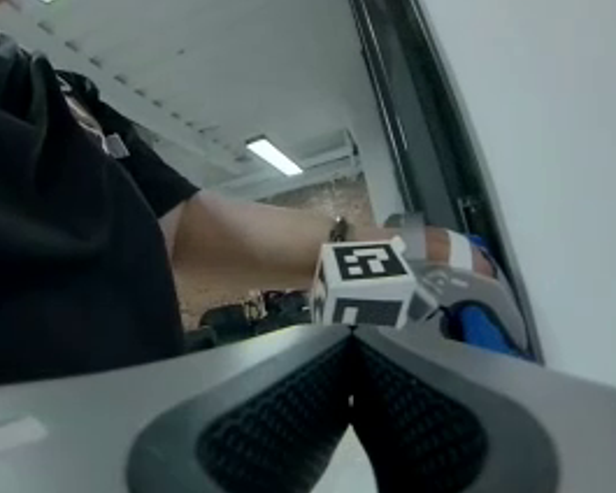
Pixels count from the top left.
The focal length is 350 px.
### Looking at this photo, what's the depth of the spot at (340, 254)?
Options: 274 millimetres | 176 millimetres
274 millimetres

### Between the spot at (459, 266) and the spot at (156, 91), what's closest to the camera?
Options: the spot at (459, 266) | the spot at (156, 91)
the spot at (459, 266)

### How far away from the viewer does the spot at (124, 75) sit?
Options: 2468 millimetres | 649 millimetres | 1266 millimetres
2468 millimetres

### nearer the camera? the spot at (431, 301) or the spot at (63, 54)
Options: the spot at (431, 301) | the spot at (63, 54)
the spot at (431, 301)

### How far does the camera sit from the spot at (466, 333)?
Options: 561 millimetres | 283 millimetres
283 millimetres

